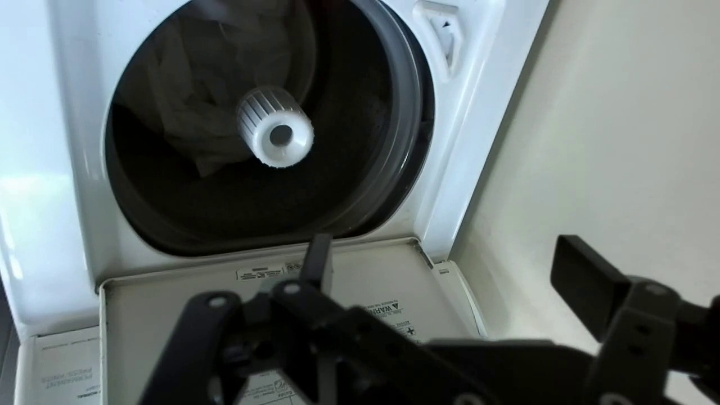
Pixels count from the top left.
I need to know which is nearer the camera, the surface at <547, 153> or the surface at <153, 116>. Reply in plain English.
The surface at <547, 153> is nearer the lens.
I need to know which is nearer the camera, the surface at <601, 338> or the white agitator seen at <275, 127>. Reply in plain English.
The surface at <601, 338> is nearer the lens.
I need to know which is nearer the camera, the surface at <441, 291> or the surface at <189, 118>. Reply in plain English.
The surface at <441, 291> is nearer the lens.
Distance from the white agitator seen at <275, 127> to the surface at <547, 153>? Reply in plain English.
Roughly 0.434m.
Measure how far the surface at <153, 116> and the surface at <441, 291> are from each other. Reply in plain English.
0.699m or so.
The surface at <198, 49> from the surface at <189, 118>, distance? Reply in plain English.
Around 0.175m, point to point.
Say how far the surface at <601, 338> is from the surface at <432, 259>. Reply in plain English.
Approximately 0.684m.
